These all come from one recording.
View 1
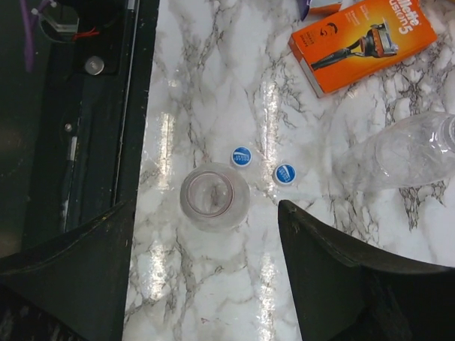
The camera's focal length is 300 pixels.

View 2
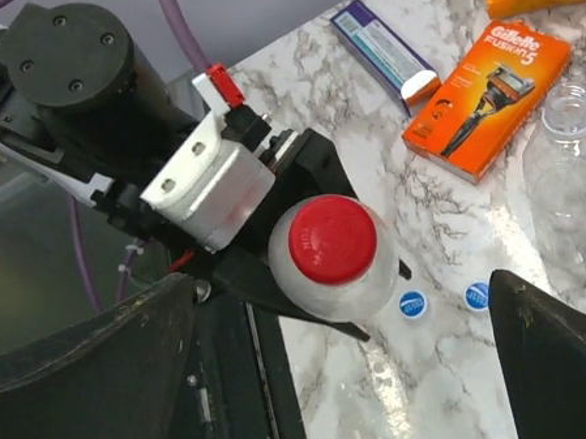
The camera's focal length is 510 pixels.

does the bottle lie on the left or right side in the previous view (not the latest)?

Right.

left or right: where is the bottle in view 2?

Right.

